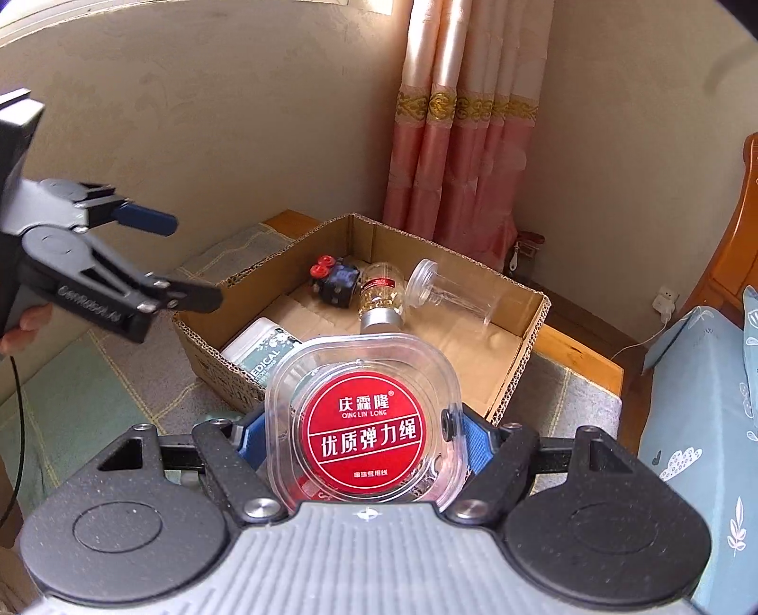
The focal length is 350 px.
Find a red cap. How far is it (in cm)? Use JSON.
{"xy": [320, 272], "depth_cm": 36.8}
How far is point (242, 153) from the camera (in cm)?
43.1
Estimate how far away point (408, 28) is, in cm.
51.5
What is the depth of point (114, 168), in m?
0.29
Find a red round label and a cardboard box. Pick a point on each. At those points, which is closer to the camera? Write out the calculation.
Red round label: at (364, 426), depth ~ 10.9 cm
Cardboard box: at (272, 289), depth ~ 35.9 cm
Compare the depths: 10.9 < 35.9
Closer: red round label
